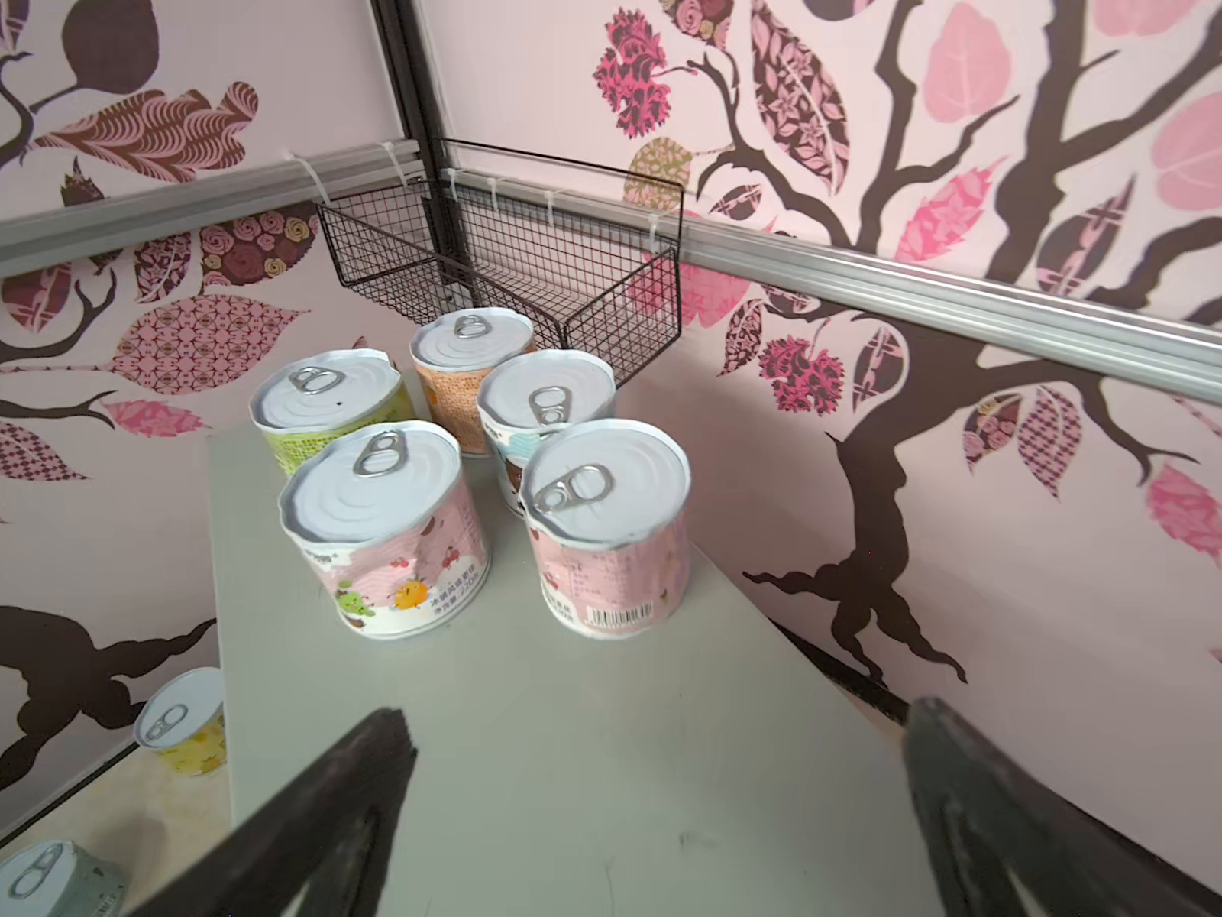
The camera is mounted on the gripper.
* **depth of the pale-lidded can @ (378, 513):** 21 centimeters
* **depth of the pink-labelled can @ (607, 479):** 22 centimeters
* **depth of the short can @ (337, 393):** 28 centimeters
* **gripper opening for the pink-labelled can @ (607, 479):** 6 centimeters
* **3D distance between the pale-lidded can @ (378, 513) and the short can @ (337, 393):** 10 centimeters
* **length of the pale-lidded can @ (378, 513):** 9 centimeters
